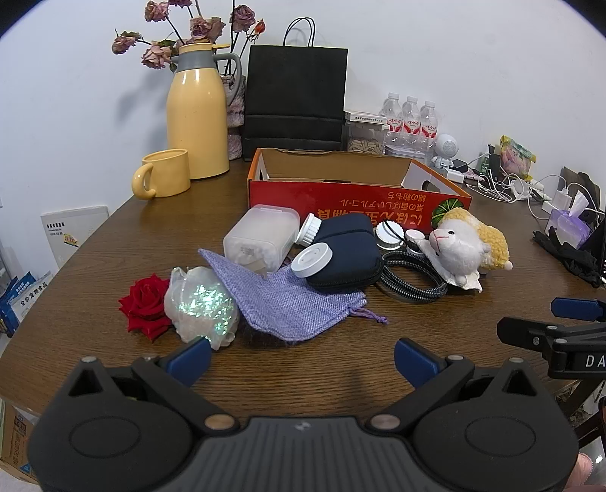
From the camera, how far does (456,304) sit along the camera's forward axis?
26.9cm

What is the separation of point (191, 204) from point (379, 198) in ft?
1.006

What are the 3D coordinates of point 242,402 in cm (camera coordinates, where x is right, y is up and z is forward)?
(-4.2, -8.8, 17.6)

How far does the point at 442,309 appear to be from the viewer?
0.864ft

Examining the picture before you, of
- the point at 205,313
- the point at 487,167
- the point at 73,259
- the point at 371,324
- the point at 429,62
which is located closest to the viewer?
the point at 205,313

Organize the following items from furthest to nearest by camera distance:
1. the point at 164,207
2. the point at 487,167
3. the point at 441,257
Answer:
the point at 487,167 → the point at 164,207 → the point at 441,257

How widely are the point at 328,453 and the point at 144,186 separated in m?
0.557

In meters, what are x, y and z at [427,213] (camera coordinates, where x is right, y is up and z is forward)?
(0.178, 0.087, 0.371)

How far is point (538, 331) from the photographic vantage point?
5.03 inches

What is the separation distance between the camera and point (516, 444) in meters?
0.041

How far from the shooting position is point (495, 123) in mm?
726

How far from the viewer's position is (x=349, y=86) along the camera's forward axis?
0.681 m

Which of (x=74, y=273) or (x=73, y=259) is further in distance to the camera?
(x=73, y=259)

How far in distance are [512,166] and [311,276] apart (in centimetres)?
99.7

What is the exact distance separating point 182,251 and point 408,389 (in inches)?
11.36

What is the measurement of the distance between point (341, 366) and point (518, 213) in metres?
0.681

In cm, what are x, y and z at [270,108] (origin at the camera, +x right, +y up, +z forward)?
(-8.4, 42.0, 62.4)

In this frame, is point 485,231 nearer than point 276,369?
No

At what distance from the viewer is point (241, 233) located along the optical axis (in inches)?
11.20

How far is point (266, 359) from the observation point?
0.208m

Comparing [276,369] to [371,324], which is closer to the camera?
[276,369]

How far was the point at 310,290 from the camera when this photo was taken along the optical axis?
0.263m

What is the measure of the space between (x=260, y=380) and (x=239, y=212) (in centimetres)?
29.3
